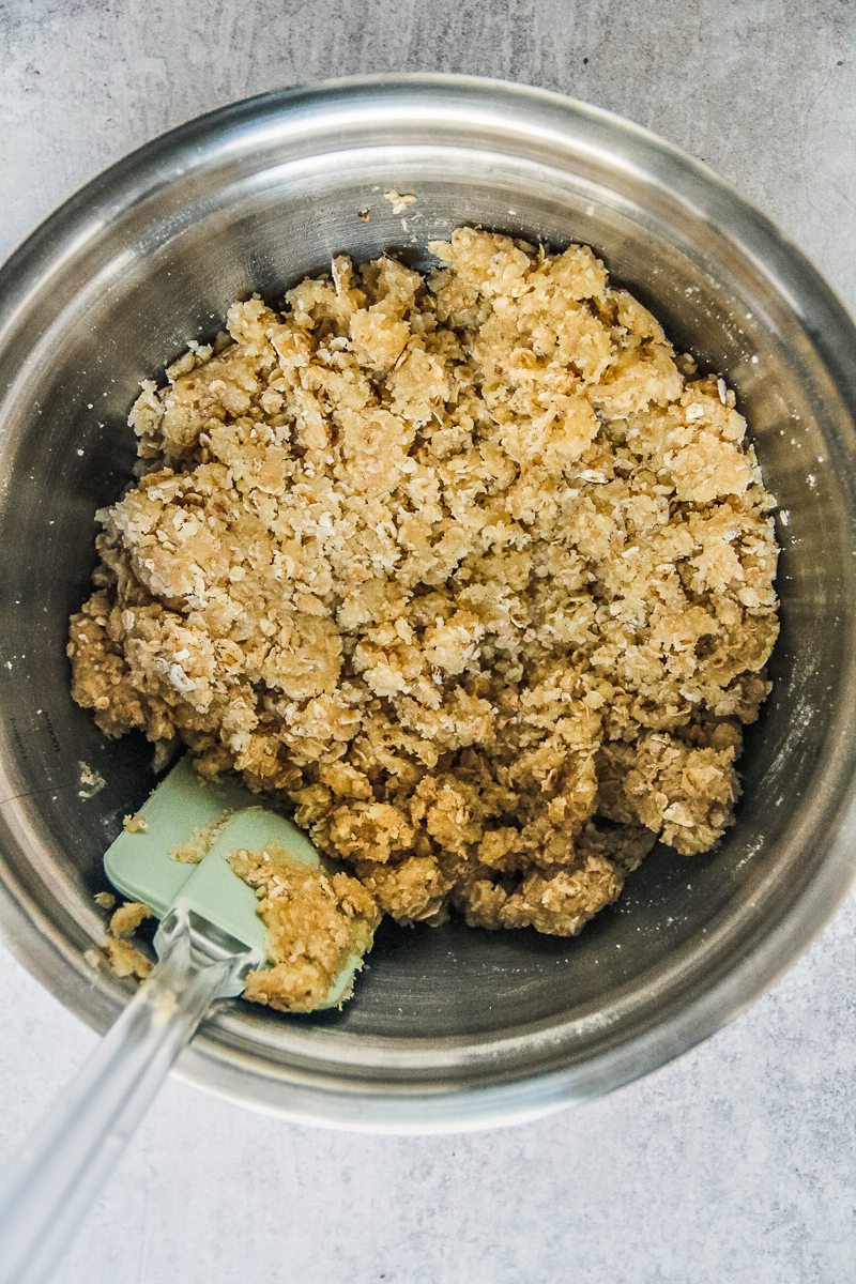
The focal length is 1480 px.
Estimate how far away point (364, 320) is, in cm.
32.9
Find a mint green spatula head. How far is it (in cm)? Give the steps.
Pixel: (212, 873)
Opposite edges: (140, 809), (361, 963)
Span in the image = sqrt((361 - 140)**2 + (963 - 809)**2) = 269 px
Physical span ~ 6.0 cm
Depth = focal length * physical span / span in the image = 1480 * 6.0 / 269 = 33.0 cm
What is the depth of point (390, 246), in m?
0.34
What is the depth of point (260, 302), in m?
0.34
